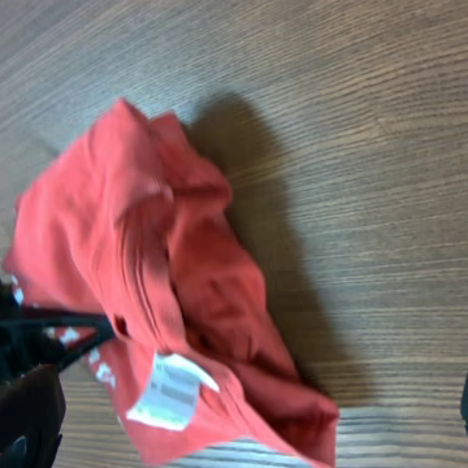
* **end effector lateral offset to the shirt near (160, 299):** 6.0 cm left.
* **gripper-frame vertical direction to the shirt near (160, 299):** Down.
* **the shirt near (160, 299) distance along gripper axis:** 11.7 cm.
